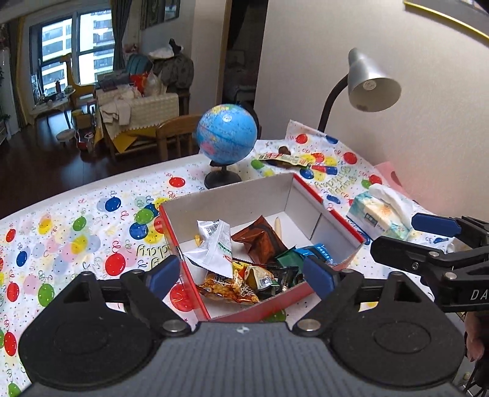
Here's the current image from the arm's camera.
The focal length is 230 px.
If this photo were rotated 180 degrees, which would then sit nearer the top edge, the blue globe or the yellow-orange packet @ (226, 287)?
Answer:
the yellow-orange packet
Suppose a haze effect is added that grows stronger toward the bottom of the picture; which of the yellow-orange packet @ (226, 287) or the blue globe looks hazier?
Answer:
the yellow-orange packet
